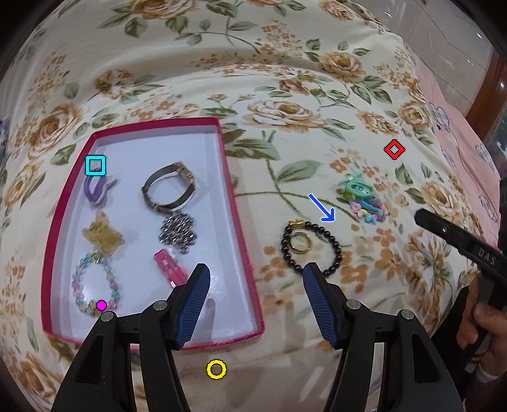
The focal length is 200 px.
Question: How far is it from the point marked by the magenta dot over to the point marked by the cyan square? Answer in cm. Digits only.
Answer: 20.1

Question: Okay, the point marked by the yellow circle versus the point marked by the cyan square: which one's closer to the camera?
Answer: point marked by the yellow circle

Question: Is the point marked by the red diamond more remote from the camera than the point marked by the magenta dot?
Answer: Yes

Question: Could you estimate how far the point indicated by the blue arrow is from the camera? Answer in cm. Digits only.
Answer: 21.6

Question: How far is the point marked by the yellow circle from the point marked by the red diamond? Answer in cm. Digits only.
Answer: 48.7

